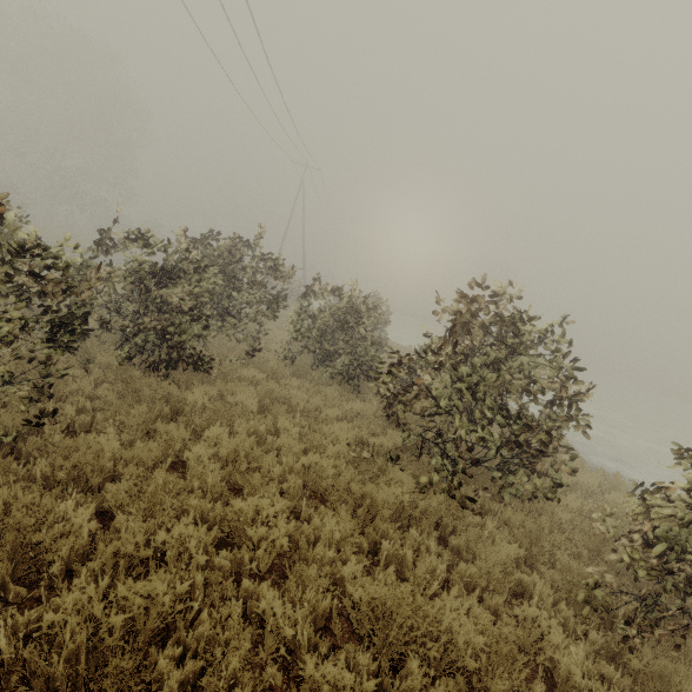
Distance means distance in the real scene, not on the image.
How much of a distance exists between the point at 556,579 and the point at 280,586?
142 inches

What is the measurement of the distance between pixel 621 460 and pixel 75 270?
55.4ft

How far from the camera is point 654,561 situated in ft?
14.7

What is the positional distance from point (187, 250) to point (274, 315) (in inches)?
149

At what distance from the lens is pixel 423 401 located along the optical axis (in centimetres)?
652

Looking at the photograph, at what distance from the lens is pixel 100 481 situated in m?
4.65

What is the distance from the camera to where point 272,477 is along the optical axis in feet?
19.1

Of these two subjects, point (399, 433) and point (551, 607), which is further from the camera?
point (399, 433)

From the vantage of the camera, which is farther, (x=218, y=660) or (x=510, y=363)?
(x=510, y=363)

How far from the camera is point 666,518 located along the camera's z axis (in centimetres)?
420

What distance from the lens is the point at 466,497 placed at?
533 cm

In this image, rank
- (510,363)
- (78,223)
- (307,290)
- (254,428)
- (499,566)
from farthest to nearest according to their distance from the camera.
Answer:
(78,223), (307,290), (254,428), (510,363), (499,566)

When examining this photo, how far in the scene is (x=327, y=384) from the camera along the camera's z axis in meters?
11.7

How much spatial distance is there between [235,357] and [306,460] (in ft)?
17.1

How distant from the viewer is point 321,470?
608 centimetres

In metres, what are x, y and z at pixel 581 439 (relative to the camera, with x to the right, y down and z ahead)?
(9.15, 3.61, 14.60)

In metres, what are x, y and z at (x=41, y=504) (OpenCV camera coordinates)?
(-2.81, 1.46, 3.57)

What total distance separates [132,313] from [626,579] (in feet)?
32.8

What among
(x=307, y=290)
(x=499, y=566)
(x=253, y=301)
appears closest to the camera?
(x=499, y=566)

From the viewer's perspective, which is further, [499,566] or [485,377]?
[485,377]

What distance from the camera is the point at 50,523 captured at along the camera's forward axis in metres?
3.69
